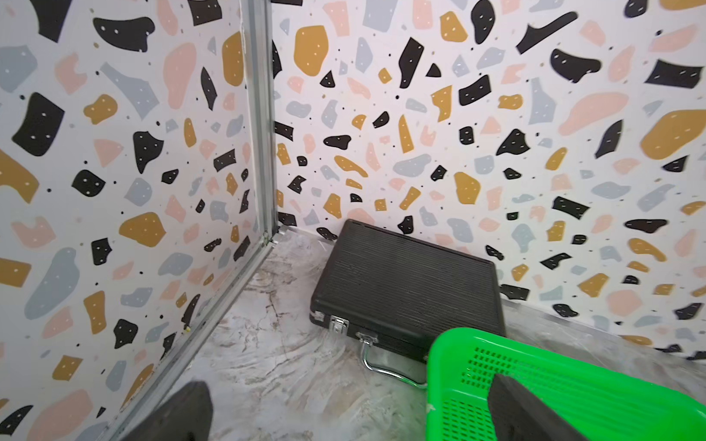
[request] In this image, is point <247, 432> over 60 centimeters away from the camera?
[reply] No
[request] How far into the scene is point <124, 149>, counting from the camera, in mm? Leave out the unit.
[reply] 308
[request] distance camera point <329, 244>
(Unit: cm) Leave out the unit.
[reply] 60
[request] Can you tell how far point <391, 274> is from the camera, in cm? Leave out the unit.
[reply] 48
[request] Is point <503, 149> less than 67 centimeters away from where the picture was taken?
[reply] Yes
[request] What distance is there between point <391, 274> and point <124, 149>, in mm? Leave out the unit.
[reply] 384
